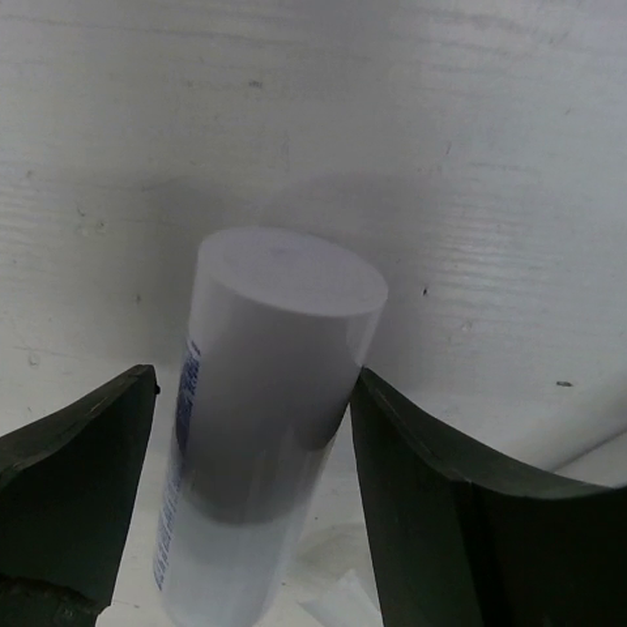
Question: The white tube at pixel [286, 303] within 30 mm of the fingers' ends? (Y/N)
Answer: N.

